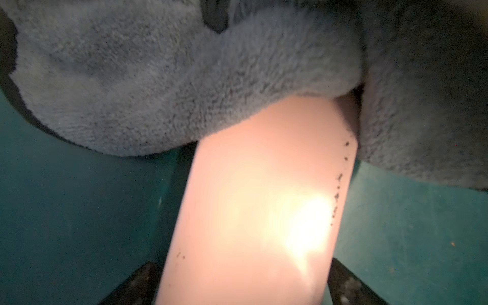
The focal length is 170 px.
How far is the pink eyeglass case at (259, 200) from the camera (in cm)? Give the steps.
Physical size ~ 7.0 cm
Opposite edges: (187, 184), (340, 220)
Apparent size = sqrt((340 - 187)**2 + (220 - 184)**2) = 157 px
Distance = focal length * physical size / apparent size = 170 * 7.0 / 157 = 7.6 cm
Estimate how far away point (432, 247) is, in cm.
10.6
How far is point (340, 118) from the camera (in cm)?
7.8
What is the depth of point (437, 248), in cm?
10.6
